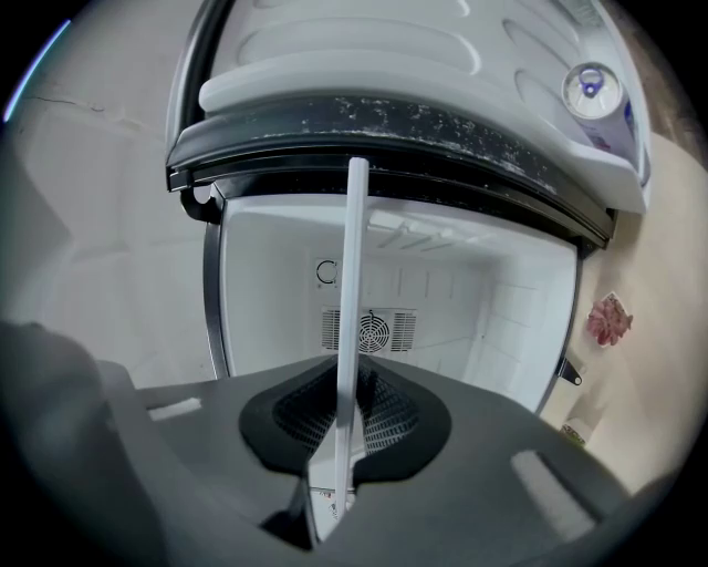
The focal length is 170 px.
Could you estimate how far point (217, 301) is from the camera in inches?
4.72

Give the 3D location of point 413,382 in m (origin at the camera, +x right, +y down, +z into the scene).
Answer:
(0.028, 0.049, 0.070)

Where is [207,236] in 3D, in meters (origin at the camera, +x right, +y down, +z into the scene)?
(-0.125, -0.038, 0.113)

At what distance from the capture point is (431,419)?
0.153 feet

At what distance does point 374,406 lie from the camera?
7.9cm

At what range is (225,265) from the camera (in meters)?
0.119

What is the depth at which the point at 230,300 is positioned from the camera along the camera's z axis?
0.417ft

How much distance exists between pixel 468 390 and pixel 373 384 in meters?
0.047

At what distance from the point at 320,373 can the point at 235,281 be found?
114 mm

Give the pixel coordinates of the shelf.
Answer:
(354, 278)

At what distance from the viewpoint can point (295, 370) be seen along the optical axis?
78mm

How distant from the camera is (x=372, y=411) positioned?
80 mm

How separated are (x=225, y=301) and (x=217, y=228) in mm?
62

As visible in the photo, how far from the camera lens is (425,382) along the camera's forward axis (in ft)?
0.229

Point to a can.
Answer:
(586, 88)

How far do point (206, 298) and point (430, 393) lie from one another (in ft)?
0.577
